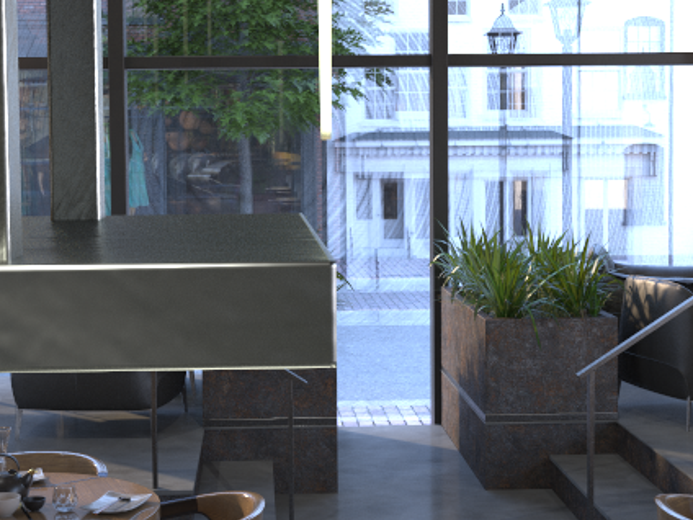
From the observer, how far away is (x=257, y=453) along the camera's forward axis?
7556 mm

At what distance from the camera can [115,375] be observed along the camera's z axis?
711 cm

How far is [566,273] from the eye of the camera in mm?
7779

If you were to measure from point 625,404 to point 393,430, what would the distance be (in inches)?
67.6

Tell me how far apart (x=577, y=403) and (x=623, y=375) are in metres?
0.43

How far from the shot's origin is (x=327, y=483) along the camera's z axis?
24.9 feet

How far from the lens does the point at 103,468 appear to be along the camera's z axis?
573 cm

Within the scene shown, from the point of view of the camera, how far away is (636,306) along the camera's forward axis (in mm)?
7712

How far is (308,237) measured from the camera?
683mm

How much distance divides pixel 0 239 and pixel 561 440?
727 cm

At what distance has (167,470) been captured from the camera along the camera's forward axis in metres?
6.53

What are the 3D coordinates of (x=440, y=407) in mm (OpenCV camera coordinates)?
(609, 960, 9448)

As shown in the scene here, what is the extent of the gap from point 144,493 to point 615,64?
17.4ft

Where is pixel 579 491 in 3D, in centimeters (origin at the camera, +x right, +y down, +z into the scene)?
(112, 111, 700)

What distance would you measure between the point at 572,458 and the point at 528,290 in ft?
2.95

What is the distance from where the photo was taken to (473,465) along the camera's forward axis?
8070mm

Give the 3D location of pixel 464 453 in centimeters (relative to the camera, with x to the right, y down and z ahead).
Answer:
(68, 111, 838)

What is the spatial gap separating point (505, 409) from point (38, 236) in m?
7.02
